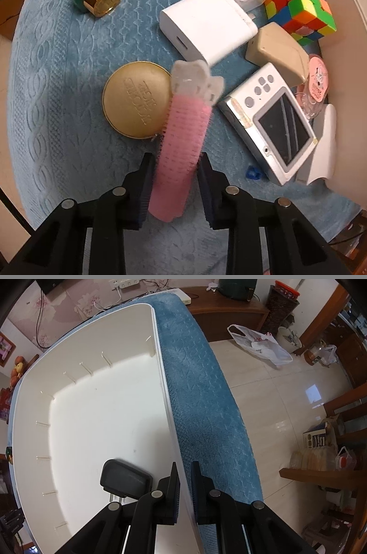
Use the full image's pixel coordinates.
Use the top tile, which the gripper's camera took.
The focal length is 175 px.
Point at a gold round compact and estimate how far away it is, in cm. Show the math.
Position in the image: (135, 99)
Endpoints: (129, 137), (142, 61)
Size in the image = √((142 − 129)² + (137 − 61)²) = 77 px
Actual size ≈ 5.0 cm
Depth = focal length × actual size / size in the image = 175 × 5.0 / 77 = 11.4 cm
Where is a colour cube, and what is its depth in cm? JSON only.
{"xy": [300, 6], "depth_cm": 9.1}
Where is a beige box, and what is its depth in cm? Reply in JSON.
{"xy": [277, 53], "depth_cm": 11.3}
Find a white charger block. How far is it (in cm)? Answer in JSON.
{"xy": [206, 22], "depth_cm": 10.2}
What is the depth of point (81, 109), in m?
0.115
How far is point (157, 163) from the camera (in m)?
0.110
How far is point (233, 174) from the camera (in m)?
0.126
